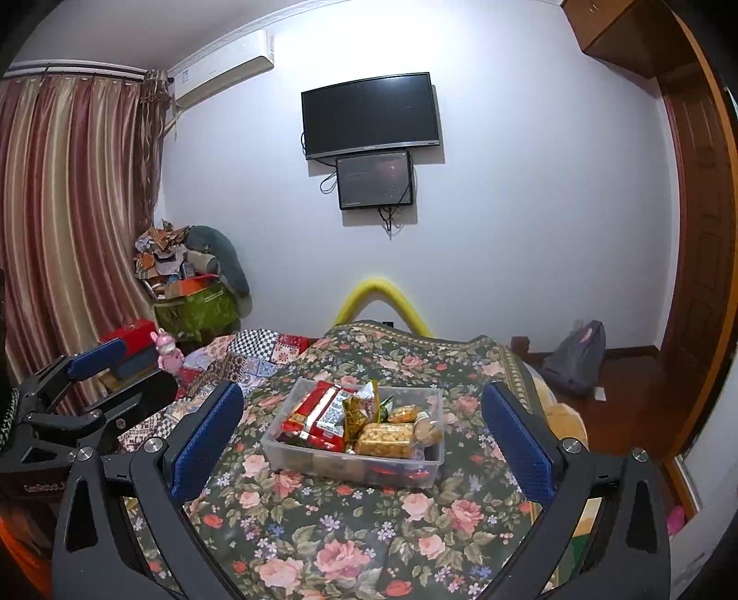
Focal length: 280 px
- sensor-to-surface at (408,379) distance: 0.6 metres
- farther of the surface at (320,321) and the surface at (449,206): The surface at (320,321)
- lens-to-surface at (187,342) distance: 1.5 metres
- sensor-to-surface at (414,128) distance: 1.2 metres
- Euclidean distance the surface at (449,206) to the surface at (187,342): 1.7 metres
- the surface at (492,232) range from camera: 1.4 metres
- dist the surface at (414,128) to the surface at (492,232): 0.7 metres
